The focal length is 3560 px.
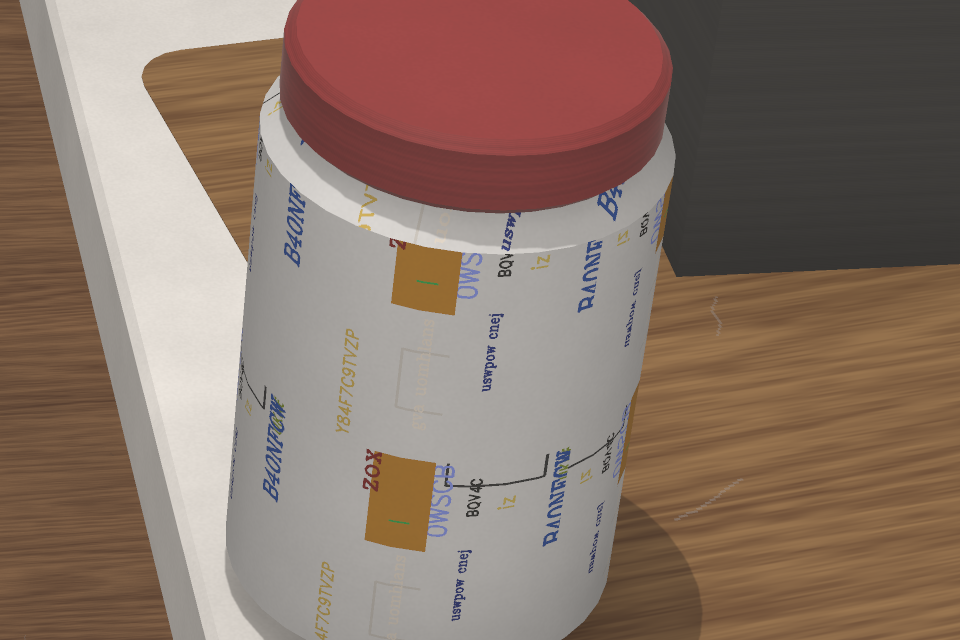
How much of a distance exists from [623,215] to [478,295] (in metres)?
0.03

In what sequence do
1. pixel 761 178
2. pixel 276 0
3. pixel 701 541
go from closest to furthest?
1. pixel 701 541
2. pixel 761 178
3. pixel 276 0

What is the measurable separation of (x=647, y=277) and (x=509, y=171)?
0.05 m

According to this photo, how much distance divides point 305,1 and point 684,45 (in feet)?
0.53

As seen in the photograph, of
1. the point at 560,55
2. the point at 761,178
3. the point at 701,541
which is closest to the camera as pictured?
the point at 560,55

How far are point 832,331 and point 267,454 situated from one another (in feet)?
0.56

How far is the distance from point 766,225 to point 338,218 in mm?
192

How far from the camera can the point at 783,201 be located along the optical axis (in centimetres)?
77.6

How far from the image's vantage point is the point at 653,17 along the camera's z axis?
0.79 meters

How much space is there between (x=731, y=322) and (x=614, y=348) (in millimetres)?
141

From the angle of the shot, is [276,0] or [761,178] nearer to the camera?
[761,178]

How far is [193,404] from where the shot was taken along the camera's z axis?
0.73m

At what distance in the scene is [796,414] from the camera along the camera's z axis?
2.445ft

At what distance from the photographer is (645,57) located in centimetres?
62.3

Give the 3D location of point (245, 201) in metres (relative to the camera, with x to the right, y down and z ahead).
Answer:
(-0.052, -0.026, 0.788)

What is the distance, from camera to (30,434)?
1.78 meters

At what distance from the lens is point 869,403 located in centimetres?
75.1

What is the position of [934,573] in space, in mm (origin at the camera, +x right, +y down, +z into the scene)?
(90, 50, 707)

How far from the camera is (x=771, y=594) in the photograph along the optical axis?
696 mm

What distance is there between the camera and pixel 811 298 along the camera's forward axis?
78.1 centimetres

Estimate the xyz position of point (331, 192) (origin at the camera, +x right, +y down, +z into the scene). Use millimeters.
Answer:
(-25, -22, 610)

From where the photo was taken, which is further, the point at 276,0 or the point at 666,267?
the point at 276,0
